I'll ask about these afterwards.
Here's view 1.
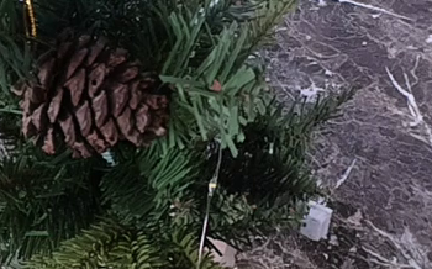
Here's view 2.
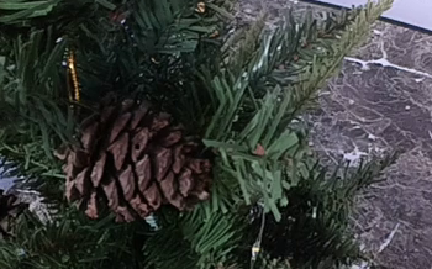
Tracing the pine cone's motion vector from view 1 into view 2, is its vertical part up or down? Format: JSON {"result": "down"}
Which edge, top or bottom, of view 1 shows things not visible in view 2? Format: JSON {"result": "bottom"}
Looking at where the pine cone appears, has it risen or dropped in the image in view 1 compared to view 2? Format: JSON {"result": "risen"}
